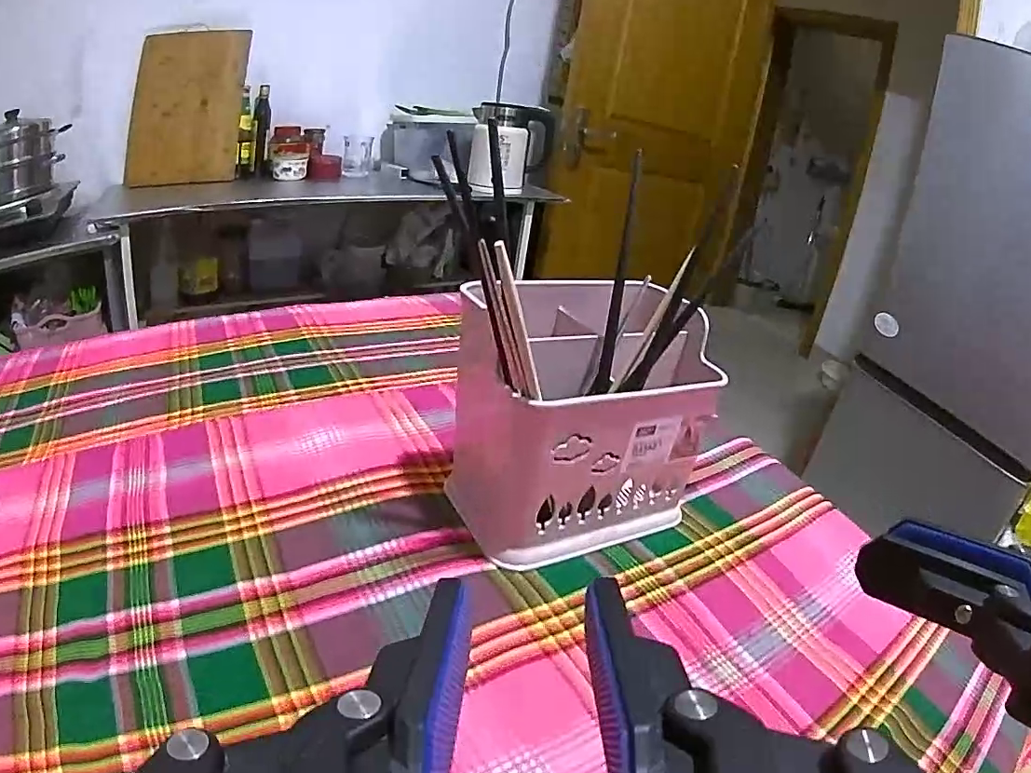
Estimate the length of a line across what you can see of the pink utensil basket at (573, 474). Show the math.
Actual size ≈ 18.0 cm
Opposite edges: (576, 555), (598, 280)
Apparent size = √((598 − 576)² + (555 − 280)²) = 276 px
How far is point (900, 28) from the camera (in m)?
1.90
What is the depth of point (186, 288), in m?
1.32
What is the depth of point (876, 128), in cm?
225.0
